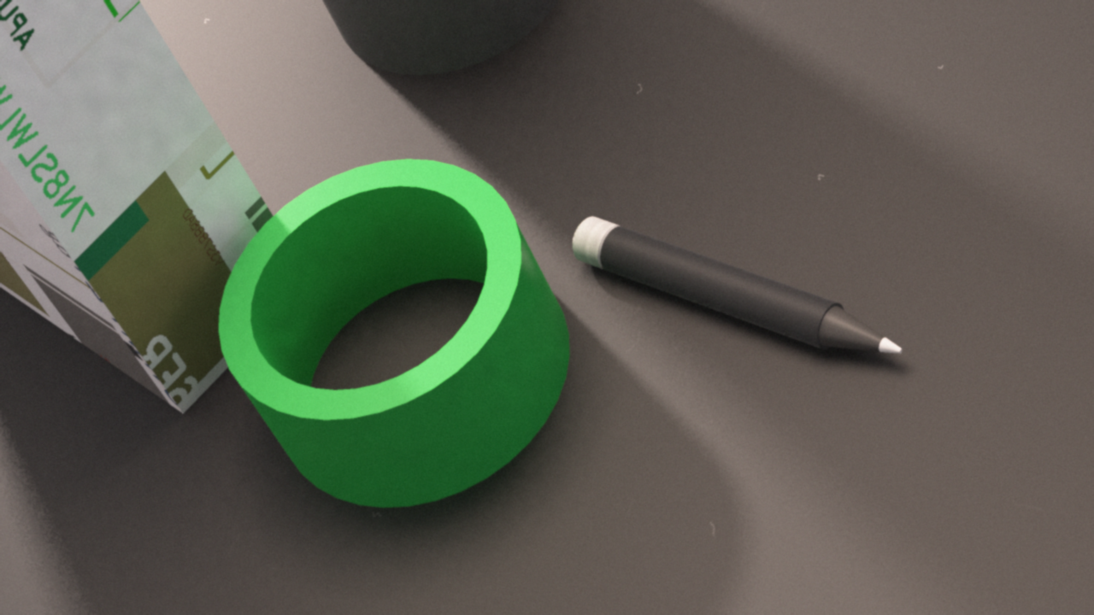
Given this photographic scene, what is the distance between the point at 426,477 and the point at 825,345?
4.92 inches

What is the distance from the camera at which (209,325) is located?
0.910 m

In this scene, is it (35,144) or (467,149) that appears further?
(467,149)

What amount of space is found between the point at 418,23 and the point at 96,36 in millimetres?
156

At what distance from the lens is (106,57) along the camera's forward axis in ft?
2.733

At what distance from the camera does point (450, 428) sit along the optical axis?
2.771 feet

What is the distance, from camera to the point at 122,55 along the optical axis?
83.7cm

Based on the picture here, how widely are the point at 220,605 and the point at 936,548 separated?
0.719ft

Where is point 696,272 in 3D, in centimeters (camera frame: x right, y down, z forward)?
(4.5, -1.0, 86.9)

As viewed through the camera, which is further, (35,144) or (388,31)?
(388,31)

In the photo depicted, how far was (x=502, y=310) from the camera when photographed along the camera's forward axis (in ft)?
2.753

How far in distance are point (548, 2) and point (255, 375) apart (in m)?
0.193

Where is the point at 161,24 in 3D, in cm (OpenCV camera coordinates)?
(-13.9, -10.2, 103.4)

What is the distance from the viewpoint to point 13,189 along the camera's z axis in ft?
2.753

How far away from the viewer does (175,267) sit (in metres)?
0.889

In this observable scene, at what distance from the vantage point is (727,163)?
91.1 centimetres

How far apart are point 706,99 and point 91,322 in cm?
21.0

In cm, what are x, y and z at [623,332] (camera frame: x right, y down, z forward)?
(2.4, 0.8, 88.3)

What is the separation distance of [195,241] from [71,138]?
0.068m

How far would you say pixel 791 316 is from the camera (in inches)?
33.45

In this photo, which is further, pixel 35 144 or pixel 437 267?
pixel 437 267
